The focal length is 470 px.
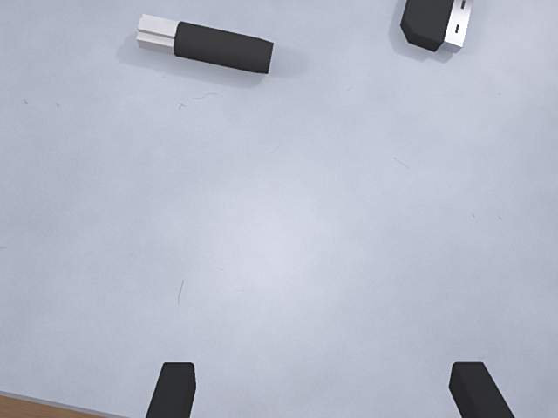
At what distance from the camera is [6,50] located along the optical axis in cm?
19.0

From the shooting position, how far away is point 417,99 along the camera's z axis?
0.209m

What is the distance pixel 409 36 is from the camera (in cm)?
21.0

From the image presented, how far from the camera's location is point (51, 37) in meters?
0.193

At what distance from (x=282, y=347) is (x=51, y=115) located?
12.9cm

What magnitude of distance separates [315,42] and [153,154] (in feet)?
0.284

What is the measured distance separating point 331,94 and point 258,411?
0.434ft

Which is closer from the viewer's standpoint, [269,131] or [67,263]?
[67,263]

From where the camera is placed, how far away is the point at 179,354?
175 mm

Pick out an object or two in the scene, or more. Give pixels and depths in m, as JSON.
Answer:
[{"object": "plug", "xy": [436, 23], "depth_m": 0.208}]

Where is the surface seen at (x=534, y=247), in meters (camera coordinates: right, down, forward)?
(0.110, 0.017, 0.202)

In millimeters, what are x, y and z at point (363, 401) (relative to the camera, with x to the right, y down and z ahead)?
(32, 74, 180)

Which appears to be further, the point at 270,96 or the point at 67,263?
the point at 270,96

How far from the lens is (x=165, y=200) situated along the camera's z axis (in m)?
0.186

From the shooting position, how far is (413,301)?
0.625ft

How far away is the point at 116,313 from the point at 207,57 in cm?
10.7

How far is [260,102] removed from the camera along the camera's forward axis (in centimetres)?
19.9
